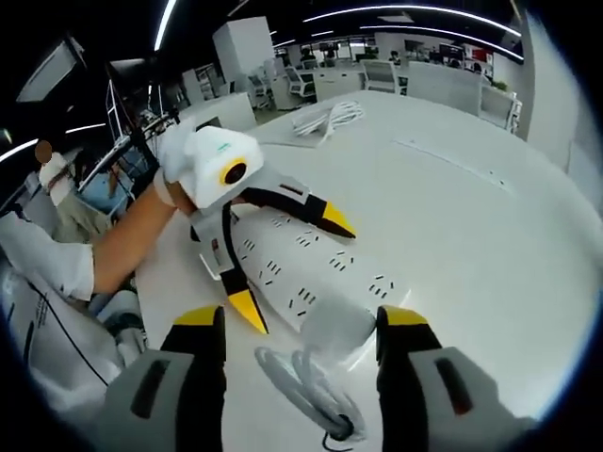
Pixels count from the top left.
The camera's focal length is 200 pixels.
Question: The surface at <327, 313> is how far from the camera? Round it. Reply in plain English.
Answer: The z-distance from the camera to the surface at <327, 313> is 14 cm.

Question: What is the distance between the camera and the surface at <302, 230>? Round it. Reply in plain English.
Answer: The distance between the lens and the surface at <302, 230> is 21 cm.

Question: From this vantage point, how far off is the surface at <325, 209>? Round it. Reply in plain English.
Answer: In this image, the depth of the surface at <325, 209> is roughly 21 cm.

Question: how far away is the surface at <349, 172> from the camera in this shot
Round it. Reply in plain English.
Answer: Seen from the camera, the surface at <349, 172> lies at a depth of 32 cm.

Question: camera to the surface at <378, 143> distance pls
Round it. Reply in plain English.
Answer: The depth of the surface at <378, 143> is 38 cm.

